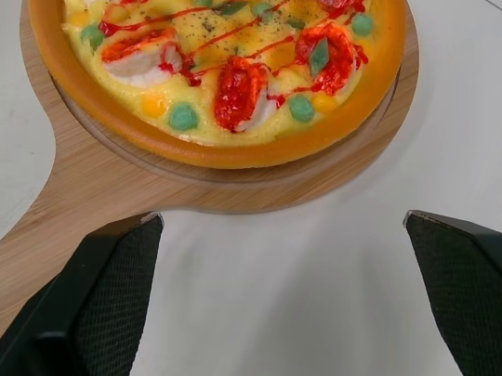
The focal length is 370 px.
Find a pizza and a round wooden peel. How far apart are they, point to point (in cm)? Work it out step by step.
Pizza: at (237, 54), depth ~ 15.1 cm
Round wooden peel: at (103, 181), depth ~ 14.7 cm
Gap across the image ~ 7.5 cm
Depth gap = 15.1 - 14.7 = 0.4 cm
Straight-line distance = sqrt(gap across the image**2 + depth gap**2) = sqrt(7.5**2 + 0.4**2) = 7.5 cm
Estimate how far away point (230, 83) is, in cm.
14.0
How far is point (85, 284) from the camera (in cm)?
6.3
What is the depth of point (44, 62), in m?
0.144
